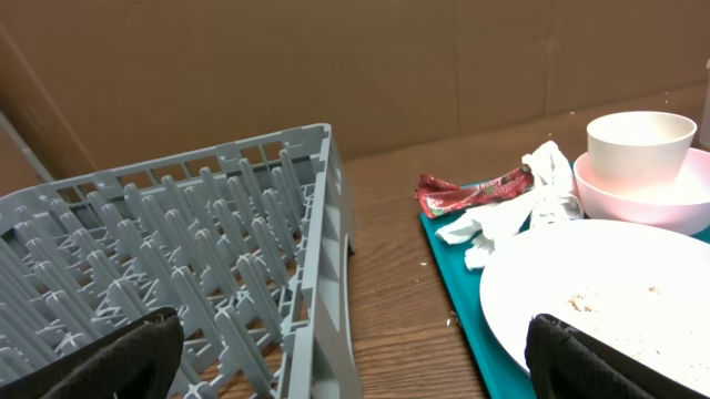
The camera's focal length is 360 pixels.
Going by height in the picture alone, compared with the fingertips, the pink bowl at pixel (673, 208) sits higher.
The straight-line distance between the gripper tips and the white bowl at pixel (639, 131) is 14.2 inches.
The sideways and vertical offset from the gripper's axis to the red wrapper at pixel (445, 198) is 4.0 inches right and 4.1 inches down.
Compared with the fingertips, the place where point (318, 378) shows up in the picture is lower.
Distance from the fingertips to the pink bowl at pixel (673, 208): 12.4 inches.
